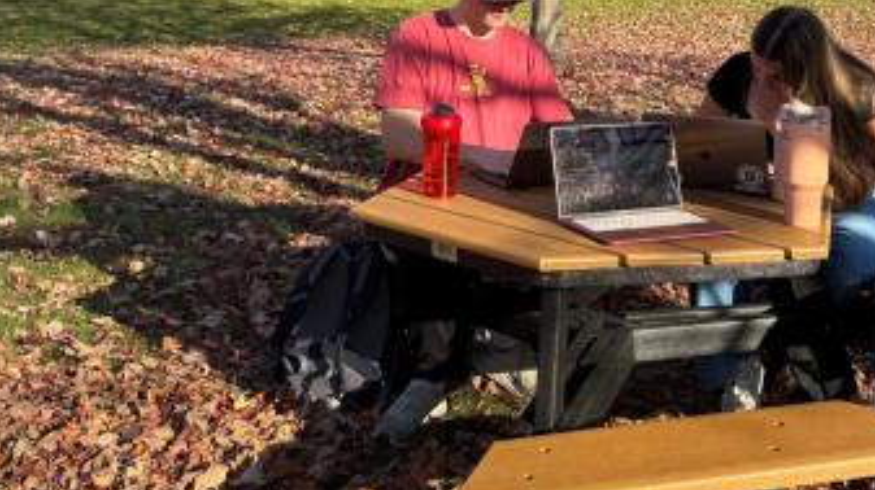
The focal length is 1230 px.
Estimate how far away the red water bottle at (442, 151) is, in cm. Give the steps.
Edges: (440, 104), (440, 199)
Actual size ≈ 30.1 cm
Size in the image = 199 − 104 = 95 px
Depth = focal length × actual size ÷ size in the image = 1230 × 30.1 ÷ 95 = 389.7 cm
